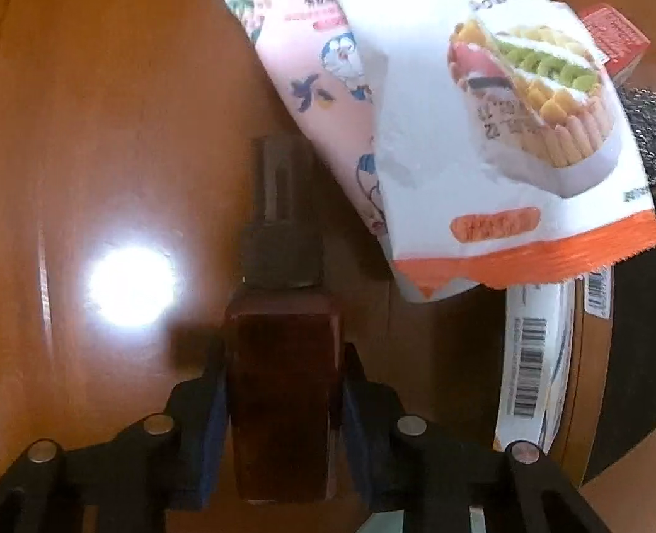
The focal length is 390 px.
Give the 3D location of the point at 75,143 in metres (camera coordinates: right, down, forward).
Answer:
(-0.088, -0.044, 0.111)

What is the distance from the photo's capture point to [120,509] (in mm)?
50

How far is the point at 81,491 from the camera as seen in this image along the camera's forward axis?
5.8 cm

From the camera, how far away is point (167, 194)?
0.396 ft

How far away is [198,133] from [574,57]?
0.133m

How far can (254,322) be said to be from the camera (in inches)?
3.93

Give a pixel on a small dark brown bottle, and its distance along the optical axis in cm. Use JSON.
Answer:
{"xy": [281, 332], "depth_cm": 10.1}

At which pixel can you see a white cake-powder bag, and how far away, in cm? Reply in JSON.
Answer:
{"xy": [499, 105], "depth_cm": 9.5}

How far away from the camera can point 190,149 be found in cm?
12.0

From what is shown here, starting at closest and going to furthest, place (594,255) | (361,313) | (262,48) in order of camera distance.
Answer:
1. (594,255)
2. (262,48)
3. (361,313)

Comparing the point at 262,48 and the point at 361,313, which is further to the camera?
the point at 361,313

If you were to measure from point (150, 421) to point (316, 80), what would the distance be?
10.5 cm

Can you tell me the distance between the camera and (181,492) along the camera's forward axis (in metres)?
0.063

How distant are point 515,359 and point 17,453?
214 millimetres

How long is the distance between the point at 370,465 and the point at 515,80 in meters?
0.109

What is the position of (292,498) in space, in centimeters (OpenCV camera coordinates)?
(-0.9, 7.2, 10.5)

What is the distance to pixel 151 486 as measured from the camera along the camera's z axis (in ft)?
0.193

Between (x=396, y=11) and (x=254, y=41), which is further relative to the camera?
(x=254, y=41)

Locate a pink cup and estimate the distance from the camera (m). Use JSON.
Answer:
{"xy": [310, 80], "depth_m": 0.111}

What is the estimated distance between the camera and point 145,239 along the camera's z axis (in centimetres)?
12.1
